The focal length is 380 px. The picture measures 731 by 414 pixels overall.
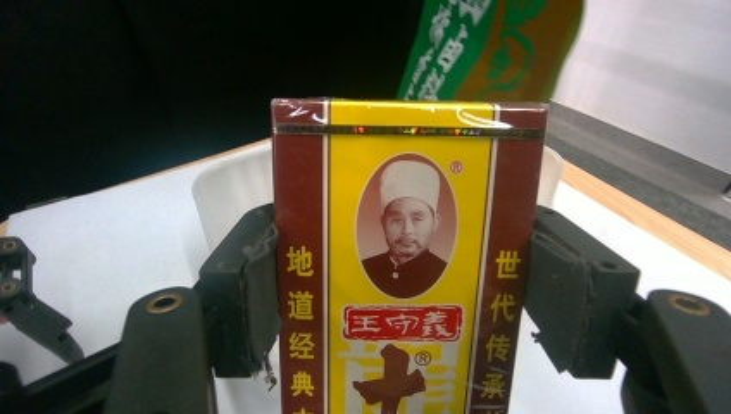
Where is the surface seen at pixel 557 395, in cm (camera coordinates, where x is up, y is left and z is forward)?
(-11.6, -11.8, 22.8)

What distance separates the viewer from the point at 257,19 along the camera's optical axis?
1103mm

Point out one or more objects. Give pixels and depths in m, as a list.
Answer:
- yellow-maroon box (406,259): 0.083 m

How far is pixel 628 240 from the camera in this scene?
1.047 ft

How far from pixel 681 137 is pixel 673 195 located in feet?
0.760

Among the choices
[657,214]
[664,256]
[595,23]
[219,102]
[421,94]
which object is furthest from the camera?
[595,23]

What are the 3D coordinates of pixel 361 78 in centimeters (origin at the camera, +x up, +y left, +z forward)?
(48.6, 1.3, 142.3)

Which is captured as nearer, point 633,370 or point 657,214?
point 633,370

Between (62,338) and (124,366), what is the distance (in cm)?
17.4

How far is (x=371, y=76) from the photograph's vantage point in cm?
144.5

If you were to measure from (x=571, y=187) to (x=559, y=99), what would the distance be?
1.591 m

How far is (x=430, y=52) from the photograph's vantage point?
23.5 centimetres

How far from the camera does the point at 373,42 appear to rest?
4.444 feet

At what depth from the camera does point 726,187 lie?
130.1 cm

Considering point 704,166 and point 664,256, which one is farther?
point 704,166

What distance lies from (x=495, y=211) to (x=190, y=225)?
33.9cm

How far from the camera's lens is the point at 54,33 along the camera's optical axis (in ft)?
2.874

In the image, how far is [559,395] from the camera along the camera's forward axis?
0.749 feet
